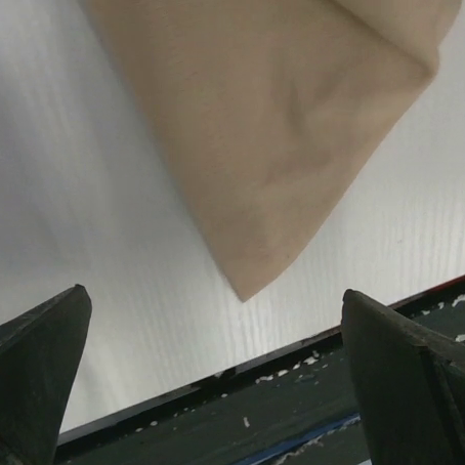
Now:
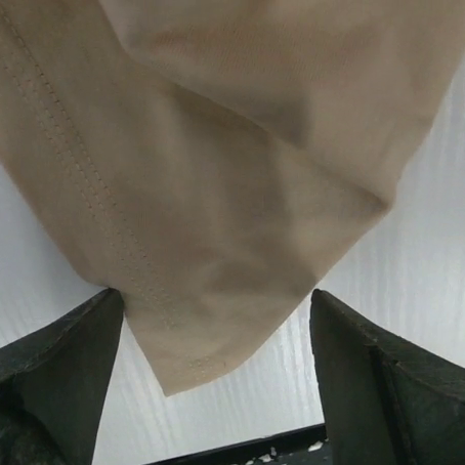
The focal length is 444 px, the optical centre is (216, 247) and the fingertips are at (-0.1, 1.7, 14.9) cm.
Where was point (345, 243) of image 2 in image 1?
[390, 118]
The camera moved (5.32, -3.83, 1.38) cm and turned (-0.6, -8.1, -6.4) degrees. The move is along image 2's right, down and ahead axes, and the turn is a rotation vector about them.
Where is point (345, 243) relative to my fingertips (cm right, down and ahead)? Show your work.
Same point in image 1: (390, 118)
Lens distortion: small
Corrected for the turn = (390, 118) rotated by (0.6, 8.1, 6.4) degrees = (483, 129)
Disparity in x = 483 - 345 = 138 px
Pixels from centre = 483 - 216 = 267 px
Depth = (focal length · move right - pixels from centre · move ahead) / disparity = (444 · 5.32 - 267 · 1.38) / 138 = (2362.08 - 368.46) / 138 = 1993.62 / 138 = 14.4 cm
Right of the camera = (x - centre x) · depth / focal length = (345 - 216) · 14.4 / 444 = 4.2 cm
Down from the camera = (y - centre y) · depth / focal length = (243 - 247) · 14.4 / 444 = -0.1 cm
Offset = (right, down, depth) - fingertips = (4.2, -0.1, 14.4) - (-0.1, 1.7, 14.9) = (4.3, -1.8, -0.5) cm
If I closed now, would that point be between the fingertips? maybe
